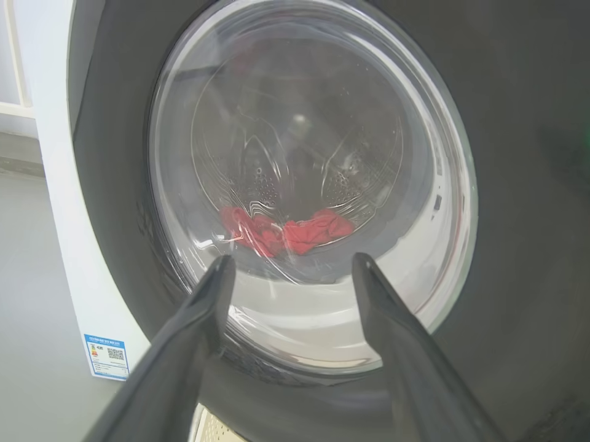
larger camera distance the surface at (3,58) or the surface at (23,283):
the surface at (3,58)
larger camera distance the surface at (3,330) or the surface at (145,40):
the surface at (3,330)
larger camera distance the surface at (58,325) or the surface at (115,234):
the surface at (58,325)
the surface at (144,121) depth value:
11.7 in
